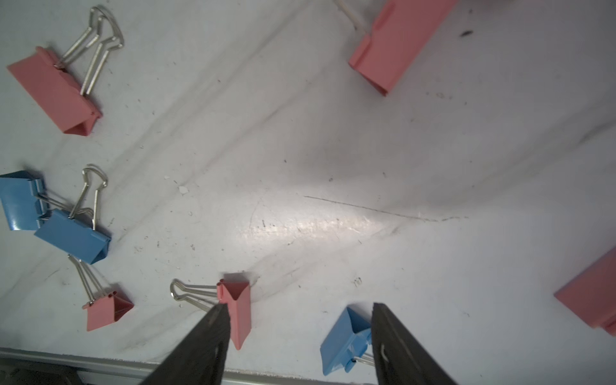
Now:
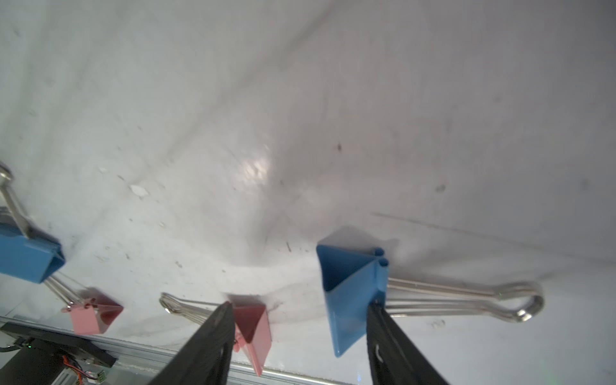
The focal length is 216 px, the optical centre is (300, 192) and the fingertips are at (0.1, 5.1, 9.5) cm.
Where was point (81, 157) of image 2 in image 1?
[156, 171]
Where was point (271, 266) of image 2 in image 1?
[253, 241]
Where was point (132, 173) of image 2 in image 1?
[183, 178]
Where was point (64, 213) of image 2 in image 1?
[127, 210]
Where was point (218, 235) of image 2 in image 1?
[223, 219]
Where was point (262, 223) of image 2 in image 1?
[249, 206]
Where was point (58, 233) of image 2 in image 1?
[114, 228]
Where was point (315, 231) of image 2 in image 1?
[278, 210]
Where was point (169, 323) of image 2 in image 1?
[169, 320]
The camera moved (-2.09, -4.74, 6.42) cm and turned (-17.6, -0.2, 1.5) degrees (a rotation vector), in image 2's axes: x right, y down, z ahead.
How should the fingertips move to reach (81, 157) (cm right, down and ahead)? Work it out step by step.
In image 1: (156, 171)
Lens distortion: small
Corrected for the turn = (156, 171) rotated by (17.6, 0.2, -1.5) degrees = (144, 104)
Parallax in x = 144 - 81 = 63 px
Pixels from centre = 144 - 300 = -156 px
Depth = (focal length × move right - pixels from centre × move ahead) / parallax = (216 × (-2.09) - (-156) × 6.42) / 63 = (-451.44 - (-1001.52)) / 63 = 550.08 / 63 = 8.7 cm
Right of the camera = (x - centre x) × depth / focal length = (81 - 300) × 8.7 / 216 = -8.8 cm
Down from the camera = (y - centre y) × depth / focal length = (157 - 192) × 8.7 / 216 = -1.4 cm
From the fingertips = (right, down, depth) - fingertips = (-8.8, -1.4, 8.7) - (0.1, 5.1, 9.5) = (-8.9, -6.5, -0.8) cm
Between the fingers? no
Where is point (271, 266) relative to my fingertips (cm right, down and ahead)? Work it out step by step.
In image 1: (253, 241)
Lens distortion: small
Corrected for the turn = (253, 241) rotated by (17.6, 0.2, -1.5) degrees = (255, 175)
Parallax in y = 175 - 266 = -91 px
Pixels from centre = 175 - 192 = -17 px
Depth = (focal length × move down - pixels from centre × move ahead) / parallax = (216 × (-4.74) - (-17) × 6.42) / (-91) = (-1023.84 - (-109.14)) / (-91) = -914.7 / (-91) = 10.1 cm
Right of the camera ≈ -1.3 cm
Down from the camera ≈ 3.2 cm
From the fingertips = (right, down, depth) - fingertips = (-1.3, 3.2, 10.1) - (0.1, 5.1, 9.5) = (-1.4, -1.9, 0.6) cm
Between the fingers? maybe
